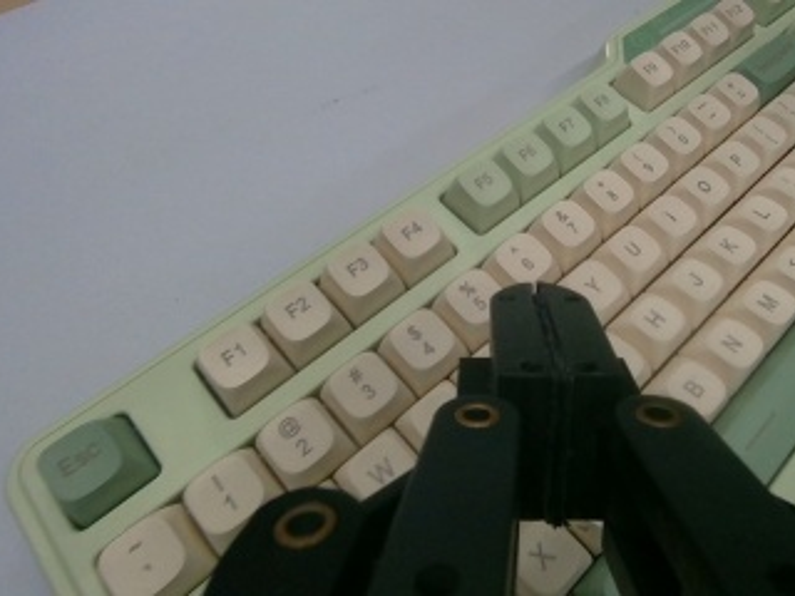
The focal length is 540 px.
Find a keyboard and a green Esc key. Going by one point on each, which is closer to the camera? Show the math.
Keyboard: pixel (749, 187), depth ≈ 18.2 cm
Green Esc key: pixel (98, 465), depth ≈ 11.8 cm
Depths: 11.8 < 18.2
Answer: green Esc key
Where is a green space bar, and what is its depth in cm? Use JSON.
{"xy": [771, 413], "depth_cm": 13.6}
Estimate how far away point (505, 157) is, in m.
0.17
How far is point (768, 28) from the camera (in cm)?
23.0
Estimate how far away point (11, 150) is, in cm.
22.4
